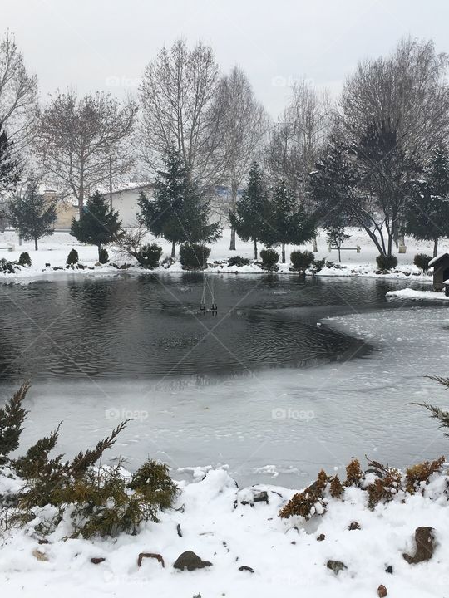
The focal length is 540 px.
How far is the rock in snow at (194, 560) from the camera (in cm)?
393.2
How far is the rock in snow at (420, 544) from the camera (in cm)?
405.9
